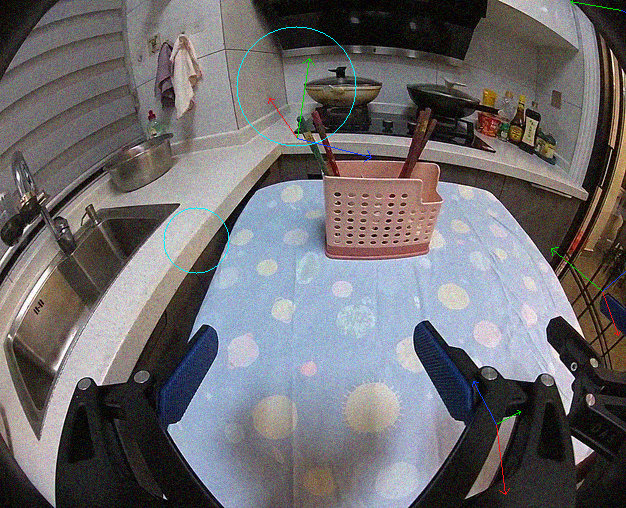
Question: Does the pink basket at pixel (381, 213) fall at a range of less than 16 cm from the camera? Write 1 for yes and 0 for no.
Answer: 0

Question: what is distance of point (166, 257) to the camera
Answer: 33.4 cm

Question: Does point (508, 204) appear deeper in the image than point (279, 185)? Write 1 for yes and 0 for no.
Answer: 1

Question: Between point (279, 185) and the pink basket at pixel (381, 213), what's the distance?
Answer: 31.4 cm

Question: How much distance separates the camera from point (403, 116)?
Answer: 97.0 cm

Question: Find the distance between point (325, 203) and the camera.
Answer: 33.4 cm

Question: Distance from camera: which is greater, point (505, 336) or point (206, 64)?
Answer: Point (206, 64)

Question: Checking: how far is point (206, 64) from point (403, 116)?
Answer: 89.3 cm

